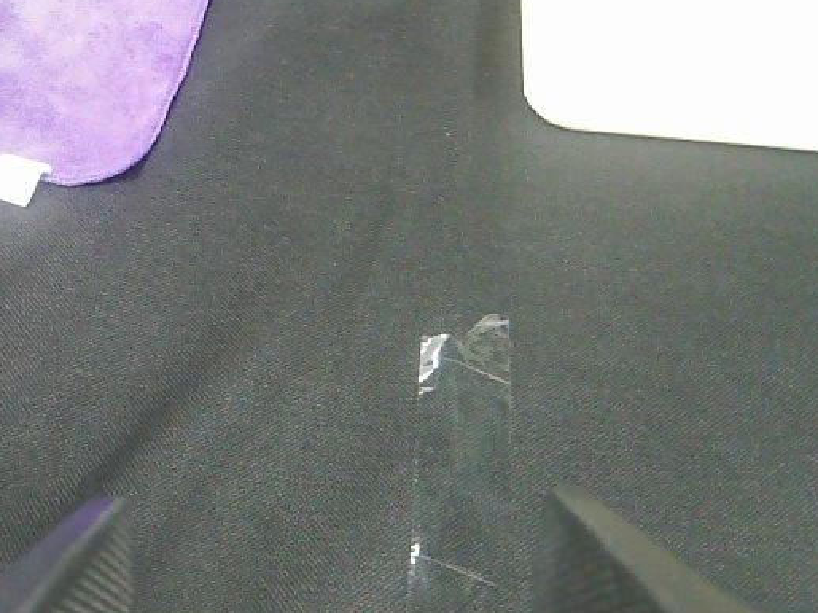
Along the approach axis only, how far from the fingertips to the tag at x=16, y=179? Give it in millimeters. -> Roughly 357 millimeters.
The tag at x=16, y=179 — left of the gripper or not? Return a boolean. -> True
